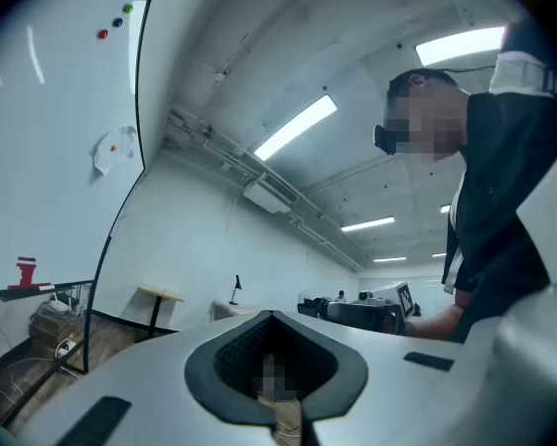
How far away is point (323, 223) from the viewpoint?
15.163ft

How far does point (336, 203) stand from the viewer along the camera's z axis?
3990 mm

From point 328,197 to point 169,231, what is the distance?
3.650 meters

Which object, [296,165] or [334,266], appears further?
[334,266]

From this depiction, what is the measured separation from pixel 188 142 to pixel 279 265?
3270 mm

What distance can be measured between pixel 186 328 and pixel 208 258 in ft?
4.204

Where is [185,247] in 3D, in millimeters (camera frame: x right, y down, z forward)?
(-1601, 410, 2276)

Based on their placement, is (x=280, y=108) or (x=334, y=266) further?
(x=334, y=266)

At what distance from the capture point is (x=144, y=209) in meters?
1.944

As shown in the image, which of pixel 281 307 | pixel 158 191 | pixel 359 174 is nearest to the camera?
pixel 158 191

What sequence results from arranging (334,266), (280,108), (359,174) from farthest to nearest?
(334,266) → (359,174) → (280,108)

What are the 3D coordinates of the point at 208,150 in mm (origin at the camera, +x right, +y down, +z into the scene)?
(-1239, -1342, 2448)

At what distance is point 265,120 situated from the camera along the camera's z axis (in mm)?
1985

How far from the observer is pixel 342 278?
5601mm

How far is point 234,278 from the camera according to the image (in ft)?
8.950

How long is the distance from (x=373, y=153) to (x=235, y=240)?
3.088 m

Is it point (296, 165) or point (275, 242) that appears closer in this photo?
point (296, 165)

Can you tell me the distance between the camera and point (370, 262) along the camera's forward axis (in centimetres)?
629.2

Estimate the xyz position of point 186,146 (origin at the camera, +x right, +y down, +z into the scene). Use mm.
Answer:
(-1678, -1454, 2357)

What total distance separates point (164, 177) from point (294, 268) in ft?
11.951

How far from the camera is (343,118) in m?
1.935

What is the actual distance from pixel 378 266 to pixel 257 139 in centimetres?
692.6

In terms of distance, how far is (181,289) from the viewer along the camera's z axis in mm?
2035
